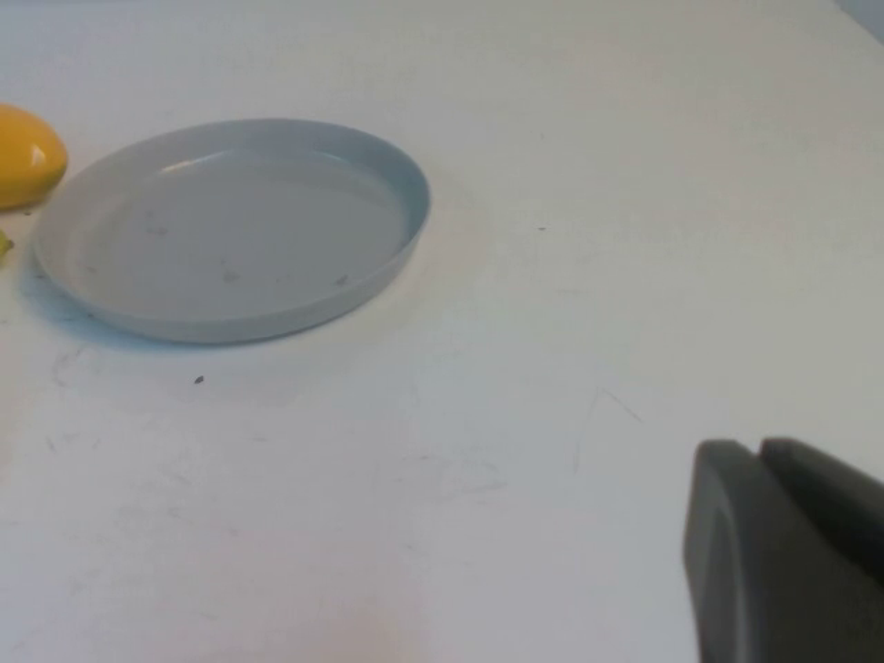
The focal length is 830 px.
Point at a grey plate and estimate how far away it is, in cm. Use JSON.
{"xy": [228, 229], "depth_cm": 43.2}
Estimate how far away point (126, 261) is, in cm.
40.9
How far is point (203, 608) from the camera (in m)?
0.262
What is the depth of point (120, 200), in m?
0.449
